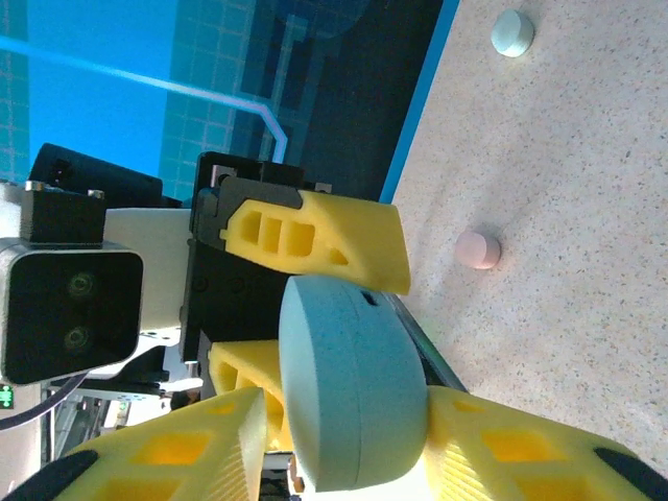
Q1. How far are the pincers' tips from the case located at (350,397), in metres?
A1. 0.017 m

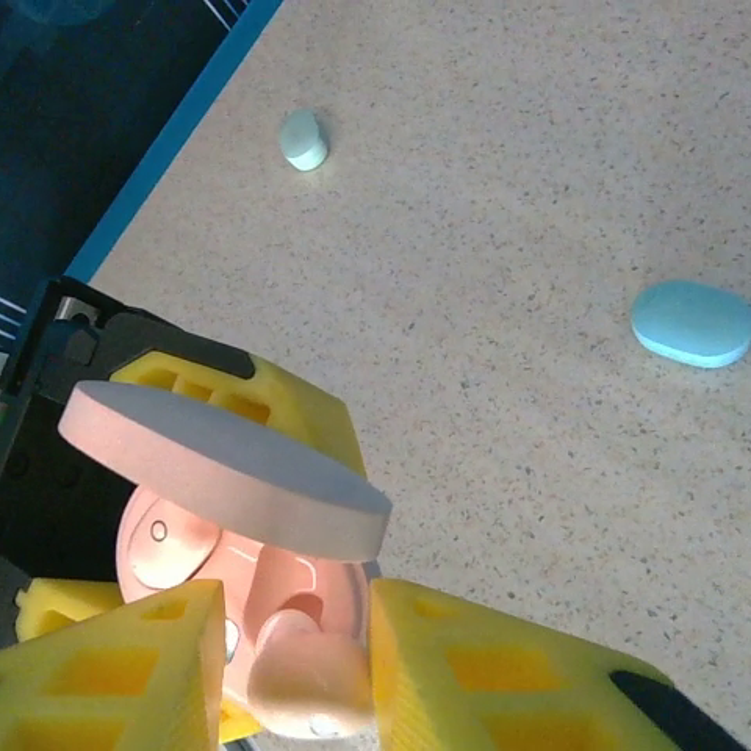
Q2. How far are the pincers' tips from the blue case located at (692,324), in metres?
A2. 0.327 m

